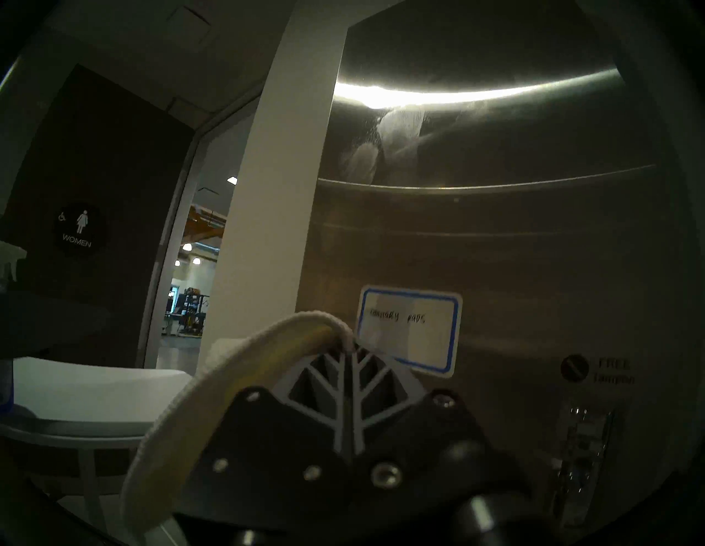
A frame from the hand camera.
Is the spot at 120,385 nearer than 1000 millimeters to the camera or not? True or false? true
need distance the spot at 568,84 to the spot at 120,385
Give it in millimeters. approx. 955 millimeters
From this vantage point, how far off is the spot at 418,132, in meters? approx. 0.243 meters
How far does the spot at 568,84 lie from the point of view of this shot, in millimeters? approx. 172 millimeters
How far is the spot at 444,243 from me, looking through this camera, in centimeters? approx. 20.1 centimeters
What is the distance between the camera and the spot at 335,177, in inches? approx. 11.5 inches
